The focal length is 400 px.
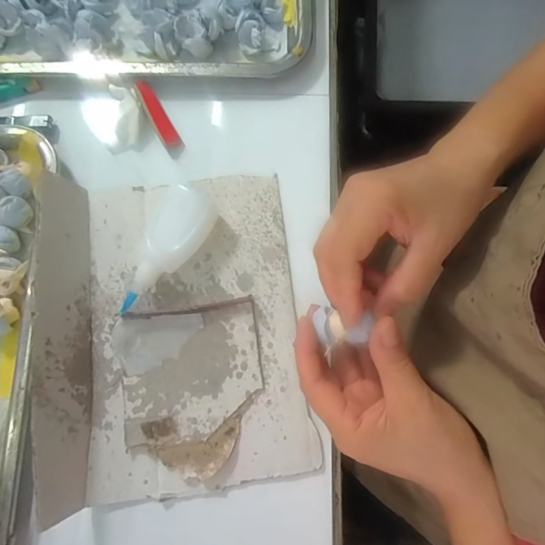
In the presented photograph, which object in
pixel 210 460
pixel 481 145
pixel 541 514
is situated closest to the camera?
pixel 541 514

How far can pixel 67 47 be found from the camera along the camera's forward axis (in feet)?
1.133

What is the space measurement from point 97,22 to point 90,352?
0.286 metres

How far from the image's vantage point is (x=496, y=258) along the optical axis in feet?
0.715

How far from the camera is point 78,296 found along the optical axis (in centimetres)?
29.3

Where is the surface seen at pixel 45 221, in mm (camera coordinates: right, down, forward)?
(-158, -36, 276)

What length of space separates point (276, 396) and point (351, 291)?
11.1 cm

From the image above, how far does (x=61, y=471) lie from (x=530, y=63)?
1.417 ft

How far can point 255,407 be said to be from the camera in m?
0.287

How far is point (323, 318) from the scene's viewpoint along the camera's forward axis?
0.254 m

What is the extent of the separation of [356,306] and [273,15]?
281mm

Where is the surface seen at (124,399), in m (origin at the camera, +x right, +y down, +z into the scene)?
(-0.108, 0.092, 0.289)

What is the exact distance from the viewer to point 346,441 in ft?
0.769

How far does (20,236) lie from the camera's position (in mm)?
313

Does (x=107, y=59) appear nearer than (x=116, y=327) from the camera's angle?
No

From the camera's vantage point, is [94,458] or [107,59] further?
[107,59]

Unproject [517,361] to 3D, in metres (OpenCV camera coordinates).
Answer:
(0.121, 0.044, 0.195)

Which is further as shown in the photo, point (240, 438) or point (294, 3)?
point (294, 3)

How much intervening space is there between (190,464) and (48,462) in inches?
3.52

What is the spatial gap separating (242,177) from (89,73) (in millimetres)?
163

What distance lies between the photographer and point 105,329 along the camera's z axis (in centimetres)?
30.1

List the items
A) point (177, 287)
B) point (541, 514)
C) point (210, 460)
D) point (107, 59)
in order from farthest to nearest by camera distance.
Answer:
point (107, 59) > point (177, 287) > point (210, 460) > point (541, 514)

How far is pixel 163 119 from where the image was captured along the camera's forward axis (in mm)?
339
